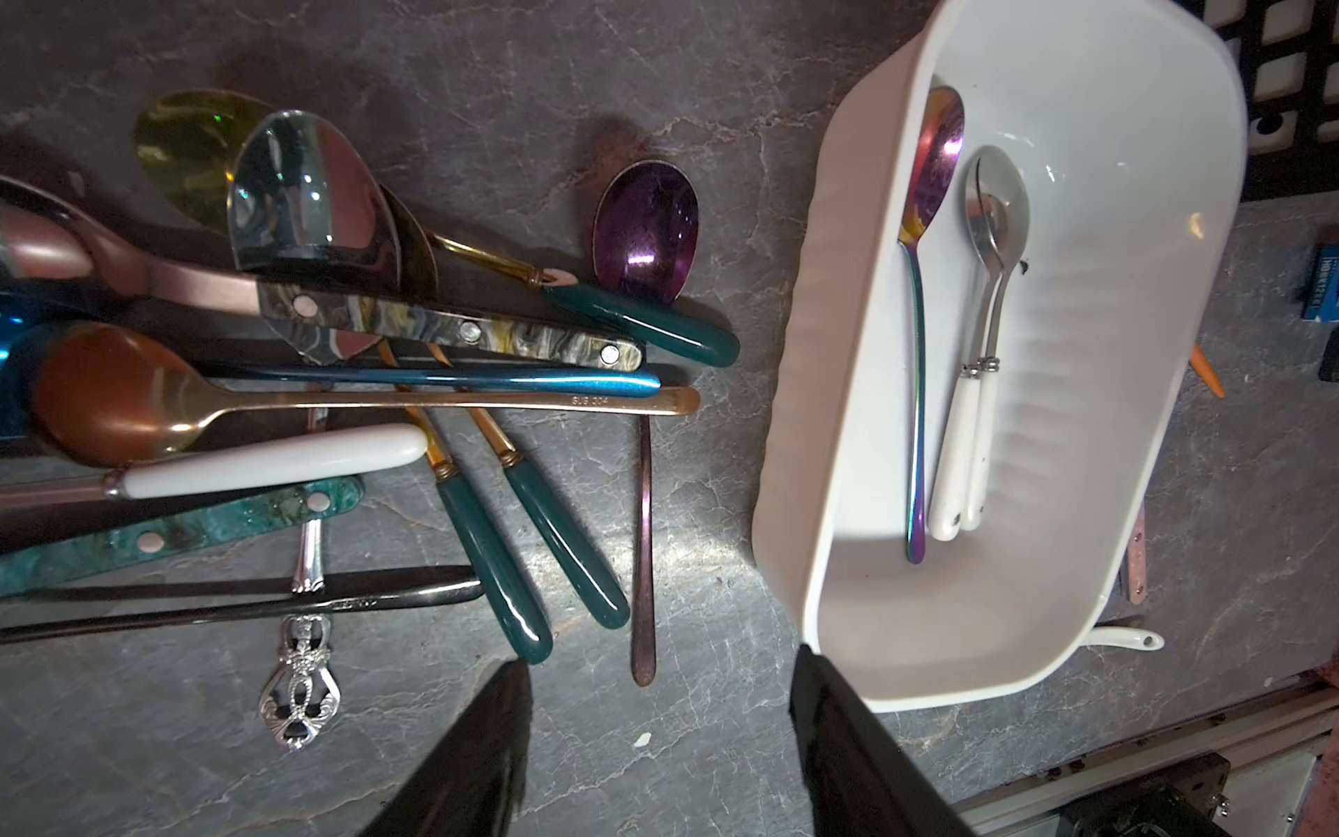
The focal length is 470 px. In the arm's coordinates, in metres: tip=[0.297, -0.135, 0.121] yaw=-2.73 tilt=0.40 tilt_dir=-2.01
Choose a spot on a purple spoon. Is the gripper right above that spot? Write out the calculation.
Purple spoon: pixel (644, 231)
Going straight down, the gripper lands at: (585, 490)
Offset right in the image ~ 0.020 m
Offset up in the image ~ 0.094 m
Image right, in the arm's axes = (cos(yaw), sin(yaw)) = (cos(-2.73), sin(-2.73)) = (-0.916, -0.400)
Image up, in the arm's axes = (-sin(yaw), cos(yaw)) = (0.400, -0.916)
Move = offset right * image right + offset up * image up = 0.020 * (-0.916, -0.400) + 0.094 * (0.400, -0.916) = (0.019, -0.094) m
Target = tip + move = (0.297, -0.135) + (0.019, -0.094) = (0.316, -0.229) m
Length of the move = sqrt(0.019**2 + (-0.094)**2) = 0.096 m
Lined up (within 0.02 m)? 0.096 >= 0.02, so no
